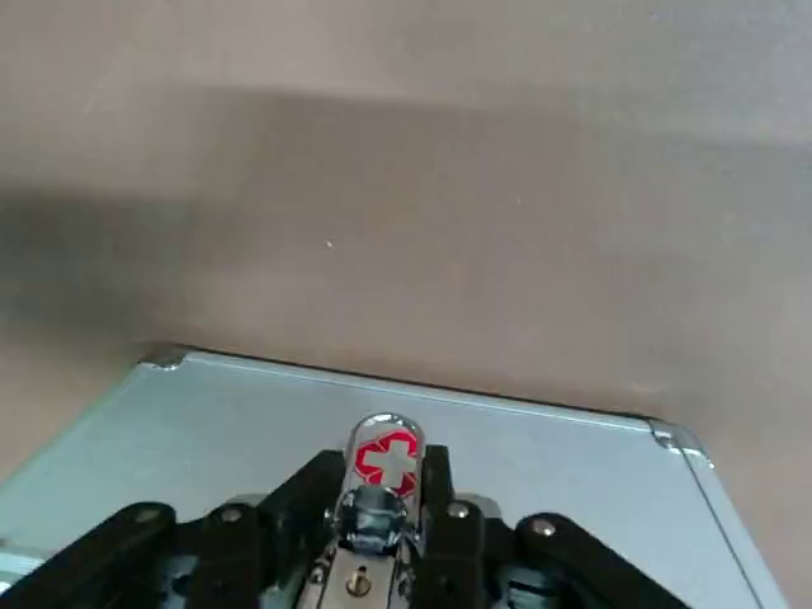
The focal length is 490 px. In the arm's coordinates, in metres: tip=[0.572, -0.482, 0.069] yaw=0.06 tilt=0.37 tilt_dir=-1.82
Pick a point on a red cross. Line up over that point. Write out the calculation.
Red cross: at (383, 461)
Spot straight below the gripper: (382, 471)
Gap right in the picture: about -0.002 m
Gap up in the picture: about -0.008 m (as if seen from straight overhead; perspective puts the point's pixel above the landing spot)
Picture right, in the arm's axes = (cos(yaw), sin(yaw)) = (cos(0.06), sin(0.06)) = (0.998, 0.060)
Picture up, in the arm's axes = (-sin(yaw), cos(yaw)) = (-0.060, 0.998)
Move = gap right * picture right + gap up * picture up = -0.002 * (0.998, 0.060) + (-0.008) * (-0.060, 0.998) = (-0.002, -0.008) m
Goal = tip + move = (0.572, -0.482) + (-0.002, -0.008) = (0.570, -0.490) m
Distance to move = sqrt((-0.002)^2 + (-0.008)^2) = 0.008 m
Lined up already (within 0.02 m)? 0.008 < 0.02, so yes
